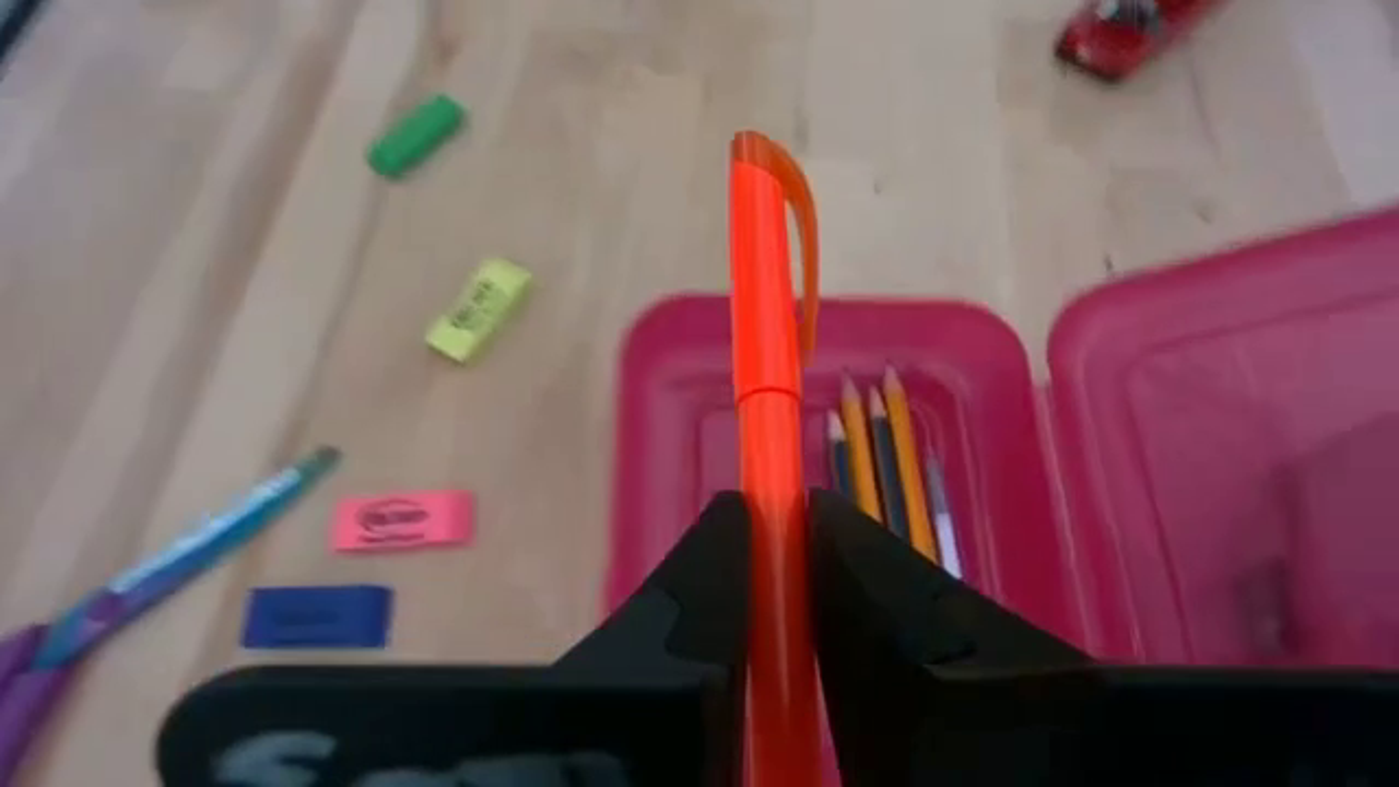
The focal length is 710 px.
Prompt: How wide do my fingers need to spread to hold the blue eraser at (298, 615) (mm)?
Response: Best guess: 21 millimeters.

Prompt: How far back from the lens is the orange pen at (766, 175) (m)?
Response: Looks like 0.139 meters.

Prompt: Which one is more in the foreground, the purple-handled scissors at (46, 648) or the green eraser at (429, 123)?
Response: The purple-handled scissors is closest.

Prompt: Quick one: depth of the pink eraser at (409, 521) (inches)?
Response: The pink eraser at (409, 521) sits about 10.1 inches away.

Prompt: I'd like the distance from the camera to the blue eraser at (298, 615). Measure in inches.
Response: Roughly 9.6 inches from the viewpoint.

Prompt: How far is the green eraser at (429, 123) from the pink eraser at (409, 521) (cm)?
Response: Approximately 19.3 centimeters.

